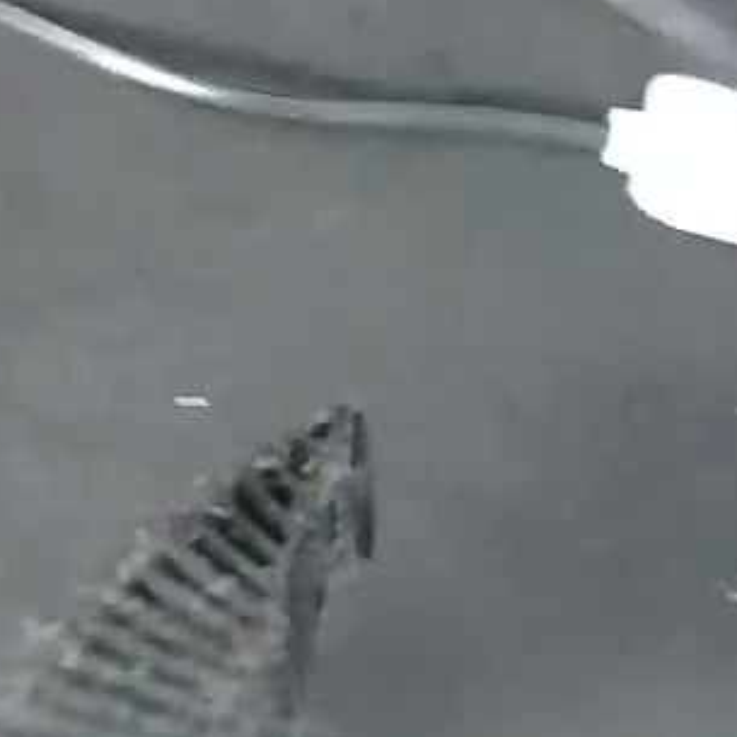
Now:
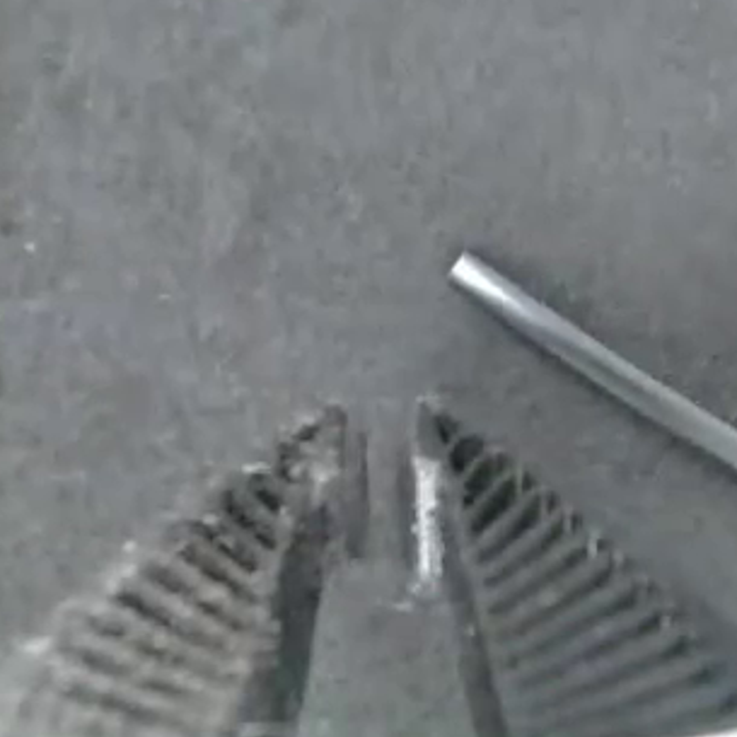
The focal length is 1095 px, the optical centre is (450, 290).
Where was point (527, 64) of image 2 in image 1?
out of view
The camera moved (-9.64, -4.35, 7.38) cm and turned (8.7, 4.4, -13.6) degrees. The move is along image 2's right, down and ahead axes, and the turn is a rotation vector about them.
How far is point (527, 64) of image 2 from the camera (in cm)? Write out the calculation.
Match in image 1: out of view, so can't triangulate
Depth by eye: about 13.5 cm
